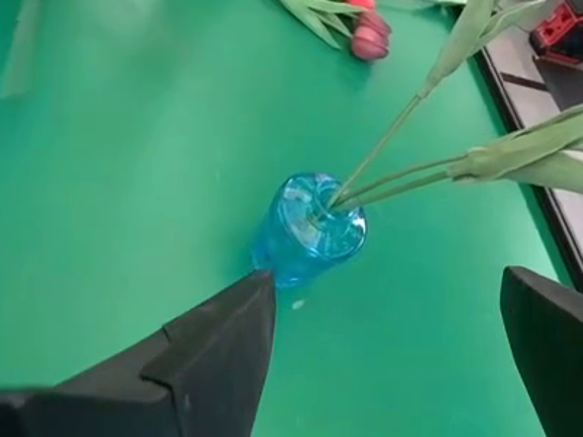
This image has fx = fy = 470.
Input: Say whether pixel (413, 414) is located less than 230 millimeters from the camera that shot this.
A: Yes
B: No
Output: B
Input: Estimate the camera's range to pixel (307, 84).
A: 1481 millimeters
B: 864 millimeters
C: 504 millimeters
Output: C
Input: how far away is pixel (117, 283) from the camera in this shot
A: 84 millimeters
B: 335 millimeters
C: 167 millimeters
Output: B
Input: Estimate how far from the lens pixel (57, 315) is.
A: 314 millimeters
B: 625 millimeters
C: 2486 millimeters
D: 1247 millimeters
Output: A
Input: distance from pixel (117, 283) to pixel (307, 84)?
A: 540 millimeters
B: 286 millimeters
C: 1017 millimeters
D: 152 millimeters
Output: B
